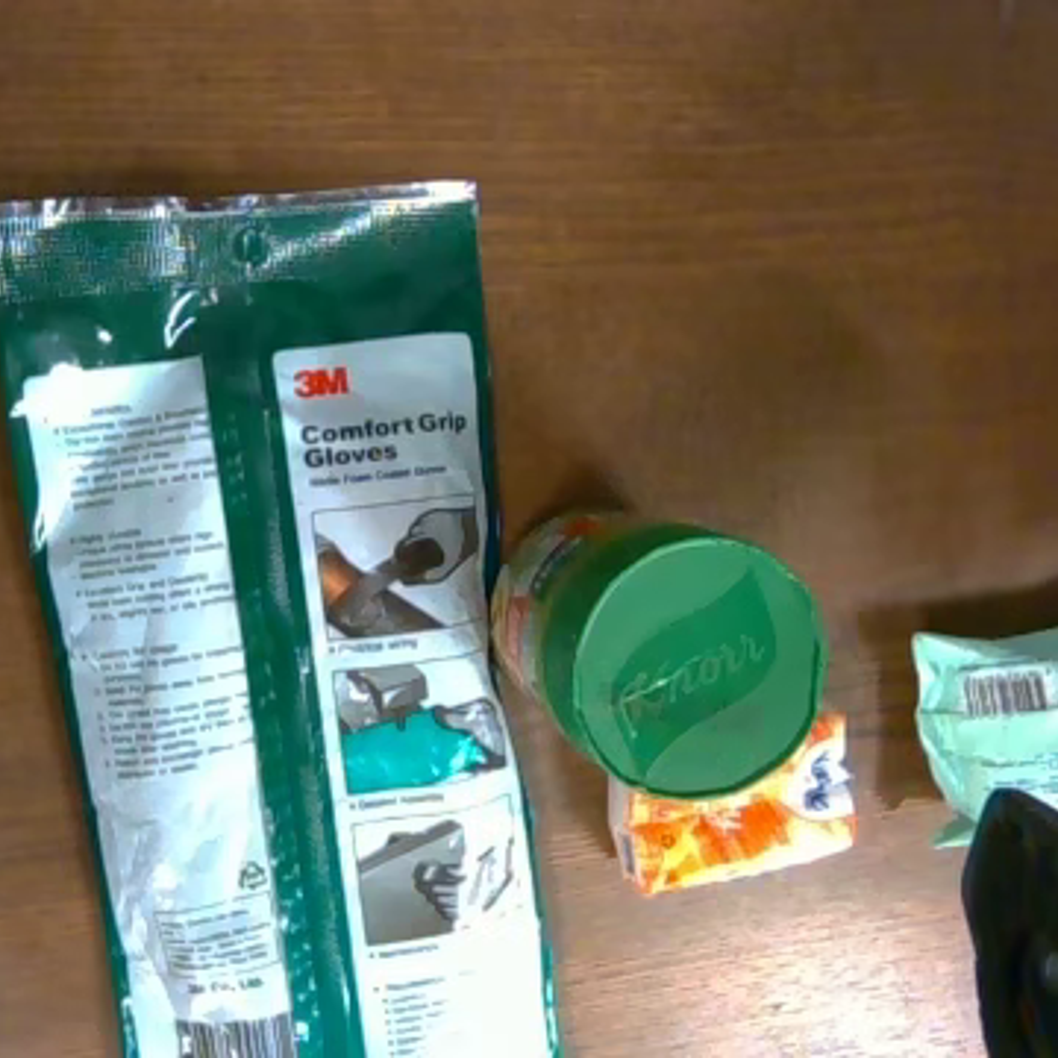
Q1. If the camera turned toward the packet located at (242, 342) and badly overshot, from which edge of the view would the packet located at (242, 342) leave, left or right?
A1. right

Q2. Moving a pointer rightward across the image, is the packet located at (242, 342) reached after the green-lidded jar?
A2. no

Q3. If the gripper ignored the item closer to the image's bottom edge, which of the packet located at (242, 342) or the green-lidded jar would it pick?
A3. the packet

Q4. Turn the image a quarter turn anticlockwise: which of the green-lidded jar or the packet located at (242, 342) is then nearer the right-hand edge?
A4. the green-lidded jar

